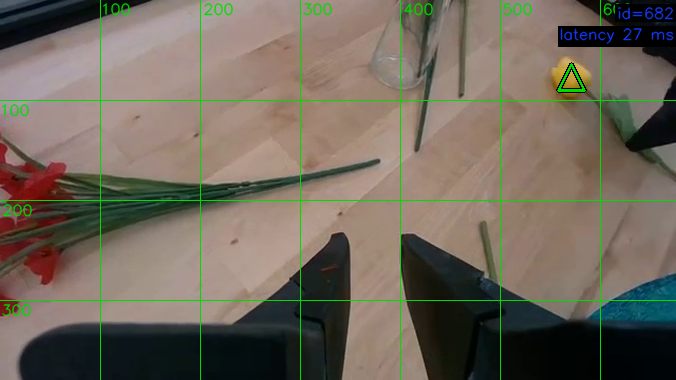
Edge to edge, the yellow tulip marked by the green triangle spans 45 millimetres.
